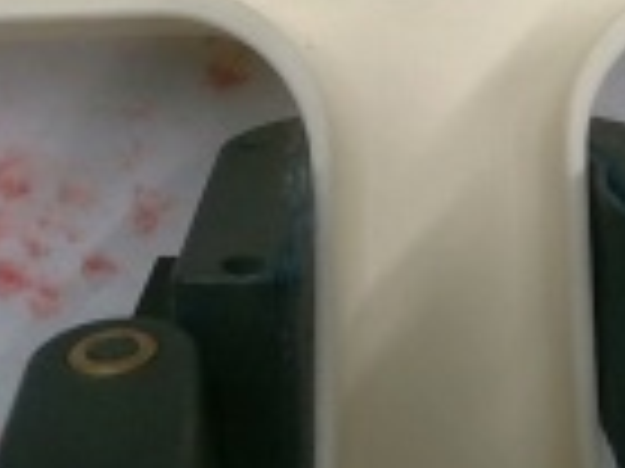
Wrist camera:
<question>I need the actual distance from the spot at pixel (393, 222) to the spot at pixel (586, 308), not the on-screen one. Report lengths in inches. Roughly is fine. Say it as you would aloud.</question>
<answer>one inch</answer>
<question>7 inches — is the spot at pixel (393, 222) closer than that to the camera?</question>
<answer>yes</answer>
<question>i need the depth for the cream dustpan located at (451, 402)
Report lengths in inches. Roughly is fine. Say it as you would aloud.</question>
<answer>four inches</answer>
<question>The spot at pixel (492, 447): more than 8 inches from the lens or not?</question>
<answer>no</answer>
<question>Which of these two is further from the camera: the spot at pixel (586, 308), the spot at pixel (74, 60)?</question>
<answer>the spot at pixel (74, 60)</answer>
<question>Tell me how far it is between the spot at pixel (424, 249) and the spot at pixel (586, 87). Report lengths in inches. Roughly is fine. Say it as you would aloud.</question>
<answer>one inch</answer>
<question>Please report the distance between the lens and the spot at pixel (586, 87). Report lengths in inches. Roughly is fine. Say it as you would aloud.</question>
<answer>four inches</answer>
<question>Is it more than 2 inches from the camera to the spot at pixel (272, 150)?</question>
<answer>yes</answer>
